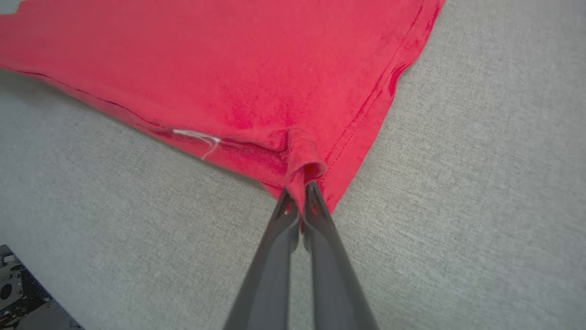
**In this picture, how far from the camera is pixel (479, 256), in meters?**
It's 0.123 m away.

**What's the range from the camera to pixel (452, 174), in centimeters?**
13.9 cm.

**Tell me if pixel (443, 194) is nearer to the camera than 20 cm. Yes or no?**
yes

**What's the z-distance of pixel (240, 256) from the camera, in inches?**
Somewhere near 5.5 in.

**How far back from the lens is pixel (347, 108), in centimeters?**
Looks like 15.3 cm.

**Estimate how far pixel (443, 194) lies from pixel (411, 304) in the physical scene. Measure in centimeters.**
roughly 6.6 cm

